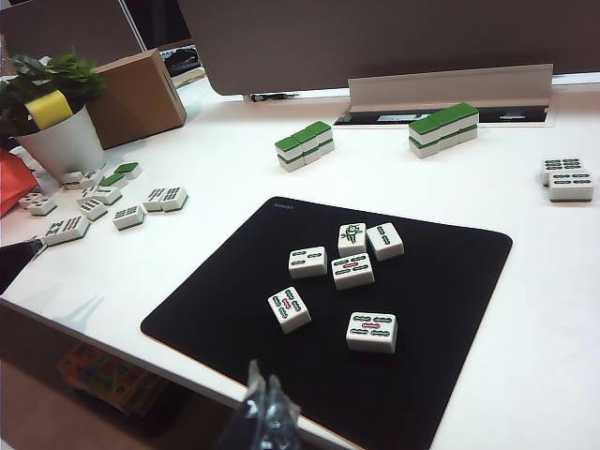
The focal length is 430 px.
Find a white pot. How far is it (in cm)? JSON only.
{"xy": [67, 147], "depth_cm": 90.6}
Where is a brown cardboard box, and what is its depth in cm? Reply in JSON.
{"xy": [137, 97], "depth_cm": 103.0}
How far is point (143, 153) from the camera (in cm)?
100.0
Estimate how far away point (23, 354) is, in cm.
174.3
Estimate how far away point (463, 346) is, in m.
0.388
